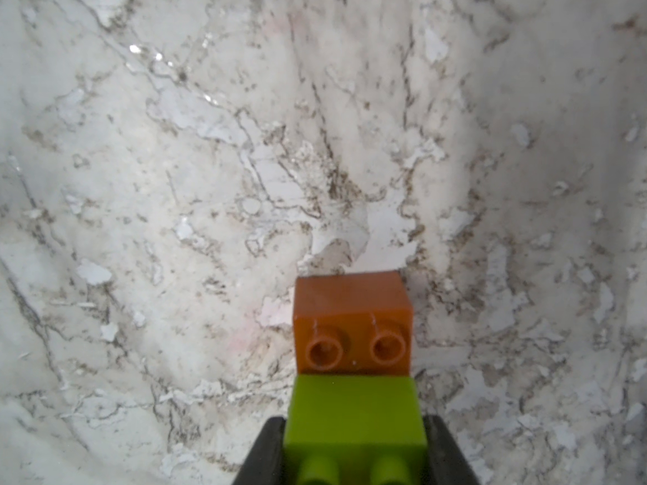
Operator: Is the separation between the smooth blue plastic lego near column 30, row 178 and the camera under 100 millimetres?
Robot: I'd need a view that shows the smooth blue plastic lego, and this one doesn't.
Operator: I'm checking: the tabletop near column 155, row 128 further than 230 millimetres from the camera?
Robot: nope
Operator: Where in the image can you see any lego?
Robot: column 350, row 474
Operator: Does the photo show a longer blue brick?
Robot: nope
